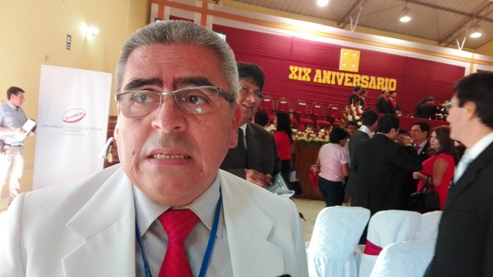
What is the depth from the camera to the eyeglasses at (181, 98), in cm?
49.5
